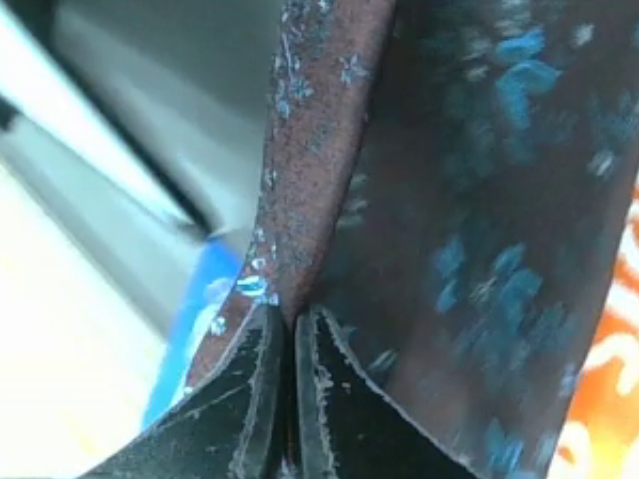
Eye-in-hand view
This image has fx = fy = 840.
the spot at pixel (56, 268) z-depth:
28.1 centimetres.
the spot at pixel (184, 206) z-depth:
16.8 centimetres.
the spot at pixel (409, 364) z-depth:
14.9 centimetres.
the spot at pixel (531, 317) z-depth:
14.1 centimetres.
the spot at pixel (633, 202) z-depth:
12.3 centimetres.
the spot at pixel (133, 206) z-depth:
25.9 centimetres.
